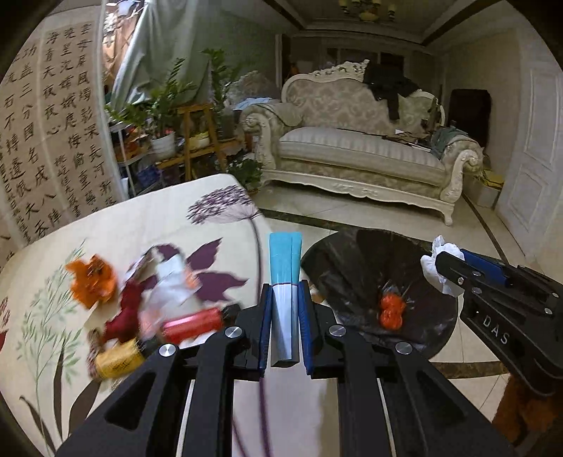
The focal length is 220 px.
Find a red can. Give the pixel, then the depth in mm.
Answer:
[193, 324], 147 mm

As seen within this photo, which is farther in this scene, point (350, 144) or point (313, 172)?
point (313, 172)

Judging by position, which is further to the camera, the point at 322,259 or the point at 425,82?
the point at 425,82

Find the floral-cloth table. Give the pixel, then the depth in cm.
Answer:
(148, 218), 31.6 cm

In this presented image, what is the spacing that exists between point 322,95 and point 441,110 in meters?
1.189

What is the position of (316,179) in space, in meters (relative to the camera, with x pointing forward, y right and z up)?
(1.568, 0.256, 0.364)

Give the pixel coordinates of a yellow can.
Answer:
[116, 363]

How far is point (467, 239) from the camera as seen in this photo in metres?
1.196

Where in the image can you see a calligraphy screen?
(52, 134)

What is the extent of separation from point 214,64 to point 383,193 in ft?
4.620

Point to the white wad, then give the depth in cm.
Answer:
[431, 270], 14.4 cm

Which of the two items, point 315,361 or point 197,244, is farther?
point 197,244

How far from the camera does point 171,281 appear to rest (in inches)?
6.53

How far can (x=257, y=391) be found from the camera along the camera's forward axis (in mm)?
123

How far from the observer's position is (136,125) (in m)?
0.886

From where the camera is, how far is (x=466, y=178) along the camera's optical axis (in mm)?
1845

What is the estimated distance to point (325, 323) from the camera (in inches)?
3.21

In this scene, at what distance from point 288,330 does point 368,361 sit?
4.9 cm

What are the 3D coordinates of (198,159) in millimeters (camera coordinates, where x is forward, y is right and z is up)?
(1248, -519, 437)

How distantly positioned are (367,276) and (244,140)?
2.644 meters

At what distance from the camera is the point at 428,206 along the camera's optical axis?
134.7 cm

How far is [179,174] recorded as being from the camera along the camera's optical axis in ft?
4.228

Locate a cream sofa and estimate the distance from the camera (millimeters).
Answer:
(352, 148), 1345 millimeters
